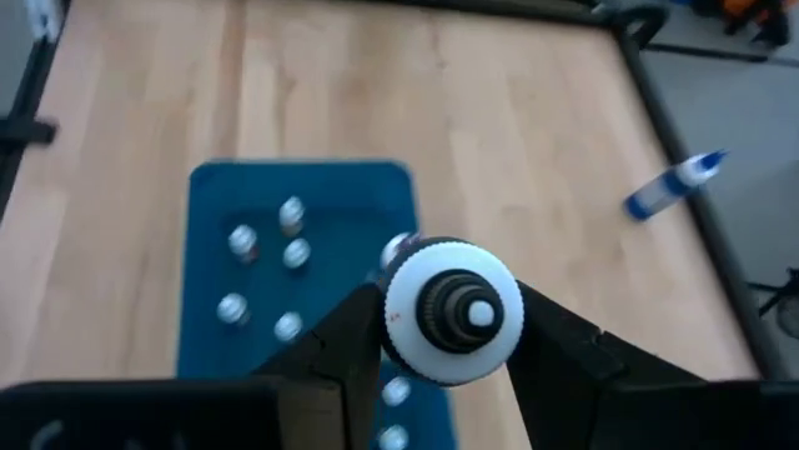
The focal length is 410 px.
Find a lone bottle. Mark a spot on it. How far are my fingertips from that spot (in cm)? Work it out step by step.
Where the fingertips would meet: pixel (439, 296), depth ≈ 10.9 cm
Lone bottle: pixel (671, 185), depth ≈ 43.0 cm
Forward = object depth - fingertip depth = 43.0 - 10.9 = 32.1 cm
Right of the fingertips ≈ 28.0 cm
Down from the fingertips ≈ -6.3 cm
Total distance = sqrt(forward^2 + right^2 + down^2) = sqrt(32.1^2 + 28.0^2 + (-6.3)^2) = 43.1 cm
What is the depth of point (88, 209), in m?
0.360
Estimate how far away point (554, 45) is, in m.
0.589
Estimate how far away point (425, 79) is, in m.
0.510
